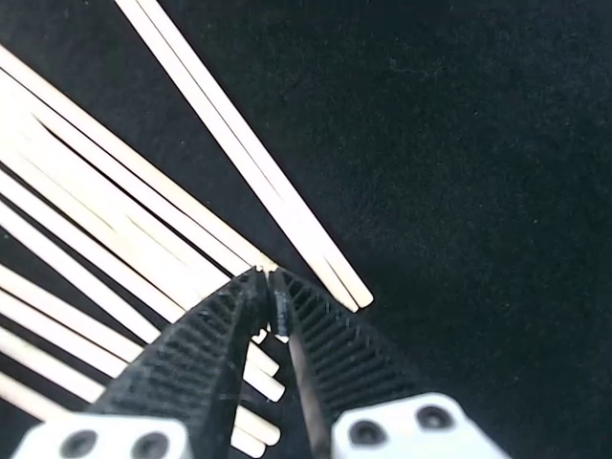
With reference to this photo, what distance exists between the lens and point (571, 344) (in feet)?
0.508

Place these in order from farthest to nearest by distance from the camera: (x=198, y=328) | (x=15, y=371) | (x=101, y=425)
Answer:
(x=15, y=371) → (x=198, y=328) → (x=101, y=425)

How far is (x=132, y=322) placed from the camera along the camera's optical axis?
14.5 centimetres

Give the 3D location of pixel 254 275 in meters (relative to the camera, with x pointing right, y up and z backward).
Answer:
(-0.014, -0.016, -0.134)

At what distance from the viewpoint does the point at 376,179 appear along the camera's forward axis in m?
0.153

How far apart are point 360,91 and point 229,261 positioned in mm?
75

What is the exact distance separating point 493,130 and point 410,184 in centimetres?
3.6

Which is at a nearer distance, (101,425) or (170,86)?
(101,425)

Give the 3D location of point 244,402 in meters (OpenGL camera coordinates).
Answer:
(-0.019, -0.061, -0.147)

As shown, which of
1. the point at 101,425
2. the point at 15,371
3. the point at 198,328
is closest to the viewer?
the point at 101,425

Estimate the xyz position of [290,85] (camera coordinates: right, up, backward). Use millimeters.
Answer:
(-4, 48, -153)

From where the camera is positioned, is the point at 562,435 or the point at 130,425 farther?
the point at 562,435

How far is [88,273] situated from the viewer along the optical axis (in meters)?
0.145

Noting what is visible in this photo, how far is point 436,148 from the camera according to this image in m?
0.155

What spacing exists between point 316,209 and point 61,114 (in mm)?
91

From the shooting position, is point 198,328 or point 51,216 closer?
point 198,328

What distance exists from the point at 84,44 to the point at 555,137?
0.169 metres

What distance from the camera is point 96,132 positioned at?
0.479ft

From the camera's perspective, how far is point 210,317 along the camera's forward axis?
0.364ft

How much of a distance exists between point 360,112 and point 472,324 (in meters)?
0.084

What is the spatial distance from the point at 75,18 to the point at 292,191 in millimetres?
95

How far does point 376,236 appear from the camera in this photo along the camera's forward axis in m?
0.152

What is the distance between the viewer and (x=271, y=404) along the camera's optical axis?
0.485 ft
